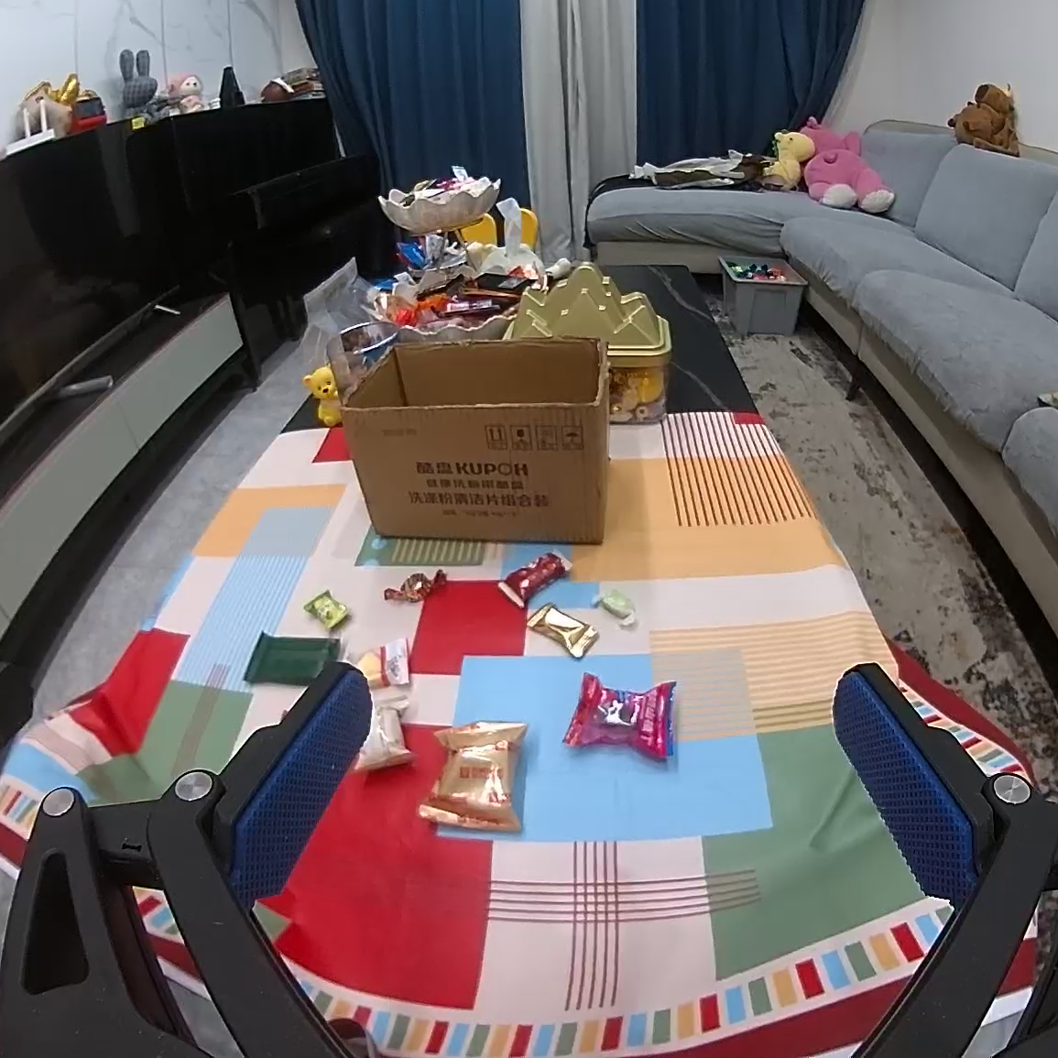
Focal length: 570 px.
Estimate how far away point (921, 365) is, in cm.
103.8
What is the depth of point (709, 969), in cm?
24.5
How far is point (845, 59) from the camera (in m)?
2.102
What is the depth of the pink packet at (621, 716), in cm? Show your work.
Real span ≈ 7.0 cm
Edge pixels: (573, 712), (674, 722)
Apparent span = √((674 - 573)² + (722 - 712)²) = 101 px
Depth = focal length × real span / apparent span = 570 × 7.0 / 101 = 39.5 cm
